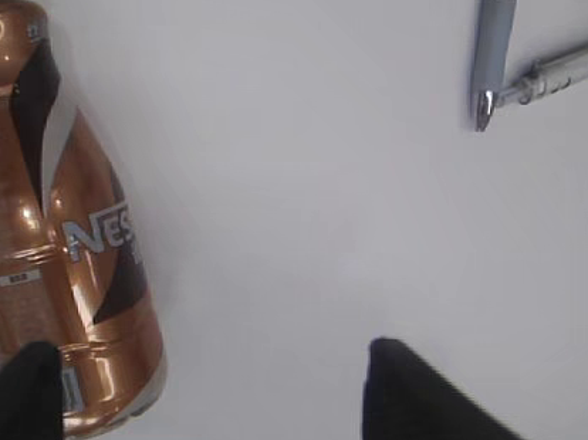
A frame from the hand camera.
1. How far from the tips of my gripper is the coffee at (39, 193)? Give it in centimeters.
Approximately 10.8 cm
